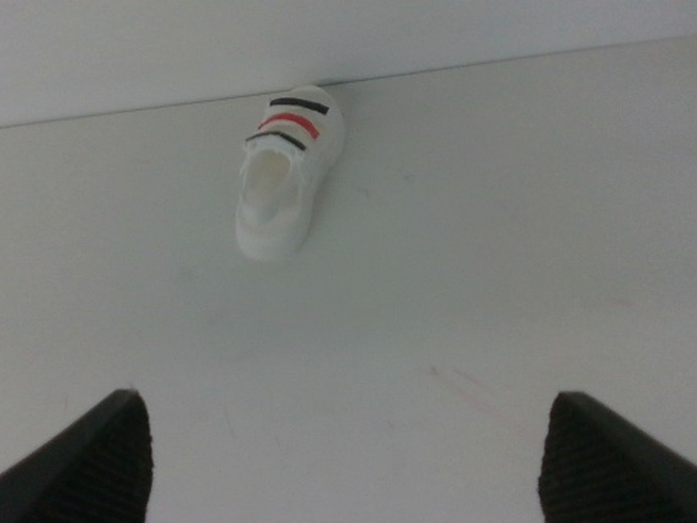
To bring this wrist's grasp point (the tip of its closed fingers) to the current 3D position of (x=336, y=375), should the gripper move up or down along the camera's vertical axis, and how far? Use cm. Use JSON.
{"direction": "down", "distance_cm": 3.5}

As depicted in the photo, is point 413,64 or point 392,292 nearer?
point 392,292

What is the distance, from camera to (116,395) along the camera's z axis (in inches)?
4.27

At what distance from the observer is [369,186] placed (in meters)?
0.45

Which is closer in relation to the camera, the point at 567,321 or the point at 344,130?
the point at 567,321

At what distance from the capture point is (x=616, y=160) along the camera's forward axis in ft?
1.43

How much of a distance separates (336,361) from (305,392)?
26 millimetres

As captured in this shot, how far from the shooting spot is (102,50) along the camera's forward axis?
44.2 cm

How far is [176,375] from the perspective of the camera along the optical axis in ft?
1.32

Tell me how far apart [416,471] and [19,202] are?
0.34 m

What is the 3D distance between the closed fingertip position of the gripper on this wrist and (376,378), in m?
0.27

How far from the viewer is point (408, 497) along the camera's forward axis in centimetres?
35.7

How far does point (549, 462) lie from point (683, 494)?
3.5 cm

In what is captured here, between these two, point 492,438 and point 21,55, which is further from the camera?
point 21,55

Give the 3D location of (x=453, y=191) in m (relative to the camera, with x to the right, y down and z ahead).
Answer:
(0.069, -0.046, 0.439)

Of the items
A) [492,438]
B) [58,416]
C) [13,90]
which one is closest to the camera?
[492,438]

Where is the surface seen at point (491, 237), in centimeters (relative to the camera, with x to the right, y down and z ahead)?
(9.0, -1.5, 42.1)

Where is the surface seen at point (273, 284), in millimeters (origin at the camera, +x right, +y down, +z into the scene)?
(-48, 15, 423)

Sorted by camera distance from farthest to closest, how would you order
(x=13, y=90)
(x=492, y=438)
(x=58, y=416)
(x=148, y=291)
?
(x=13, y=90) → (x=148, y=291) → (x=58, y=416) → (x=492, y=438)

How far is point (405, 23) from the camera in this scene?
1.454ft

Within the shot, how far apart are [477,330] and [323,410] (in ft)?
0.34

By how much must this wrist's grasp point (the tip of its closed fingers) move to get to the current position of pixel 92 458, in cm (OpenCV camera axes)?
(-3.5, -0.5, -2.9)

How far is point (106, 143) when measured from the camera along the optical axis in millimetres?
492

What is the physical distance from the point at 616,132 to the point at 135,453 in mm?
414

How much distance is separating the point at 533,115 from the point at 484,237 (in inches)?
3.96

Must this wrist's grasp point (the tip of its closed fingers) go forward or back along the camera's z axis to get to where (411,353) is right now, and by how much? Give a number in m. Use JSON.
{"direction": "forward", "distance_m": 0.273}

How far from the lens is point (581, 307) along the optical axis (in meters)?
0.40
